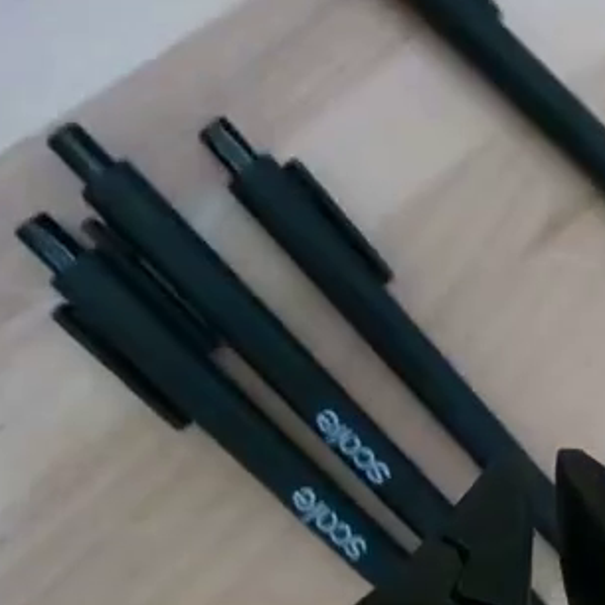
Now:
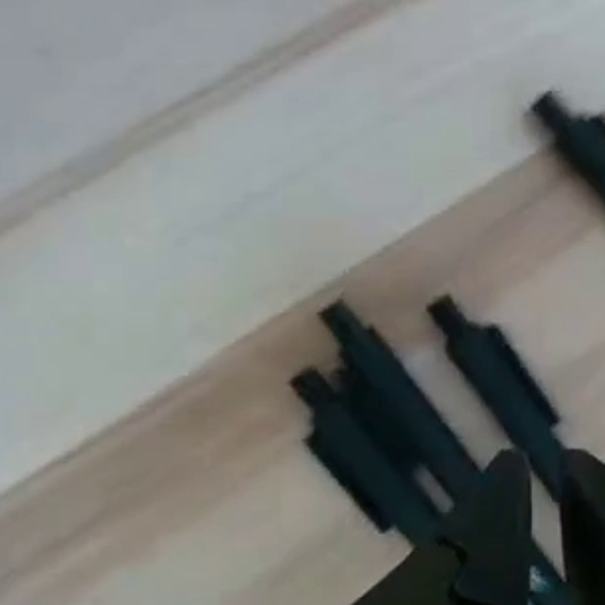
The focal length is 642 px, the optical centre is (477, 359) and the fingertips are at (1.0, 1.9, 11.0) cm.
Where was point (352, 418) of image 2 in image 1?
[120, 286]
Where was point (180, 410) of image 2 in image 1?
out of view
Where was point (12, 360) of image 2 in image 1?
out of view
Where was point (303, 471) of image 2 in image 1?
[61, 354]
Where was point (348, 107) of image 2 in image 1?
out of view
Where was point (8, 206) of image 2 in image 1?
out of view
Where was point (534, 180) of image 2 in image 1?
out of view
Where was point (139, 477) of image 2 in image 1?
out of view
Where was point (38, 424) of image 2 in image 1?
out of view
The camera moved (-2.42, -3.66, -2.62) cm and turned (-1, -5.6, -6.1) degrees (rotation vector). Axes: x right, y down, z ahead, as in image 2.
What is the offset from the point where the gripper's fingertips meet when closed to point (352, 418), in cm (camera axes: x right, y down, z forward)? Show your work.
Match in image 1: (120, 286)
Lens distortion: small
Corrected for the turn = (120, 286) rotated by (1, 5.6, 6.1) degrees = (207, 246)
Parallax in y = 246 - 418 = -172 px
Pixels from centre = 246 - 359 = -113 px
Depth = (focal length * move down - pixels from centre * move ahead) / parallax = (642 * (-3.66) - (-113) * (-2.62)) / (-172) = (-2349.72 - 296.06) / (-172) = -2645.78 / (-172) = 15.4 cm
Right of the camera = (x - centre x) * depth / focal length = (352 - 477) * 15.4 / 642 = -3.0 cm
Down from the camera = (y - centre y) * depth / focal length = (418 - 359) * 15.4 / 642 = 1.4 cm
From the fingertips = (right, down, depth) - fingertips = (-3.0, 1.4, 15.4) - (1.0, 1.9, 11.0) = (-4.0, -0.5, 4.4) cm
If I closed now, would that point be between the fingertips? no
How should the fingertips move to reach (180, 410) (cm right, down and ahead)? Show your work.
Match in image 1: out of view, so can't triangulate
Depth ≈ 14.3 cm
Right of the camera = (x - centre x) * depth / focal length = (180 - 477) * 14.3 / 642 = -6.6 cm
Down from the camera = (y - centre y) * depth / focal length = (410 - 359) * 14.3 / 642 = 1.1 cm
From the fingertips = (right, down, depth) - fingertips = (-6.6, 1.1, 14.3) - (1.0, 1.9, 11.0) = (-7.6, -0.8, 3.3) cm
If I closed now, would that point be between the fingertips? no
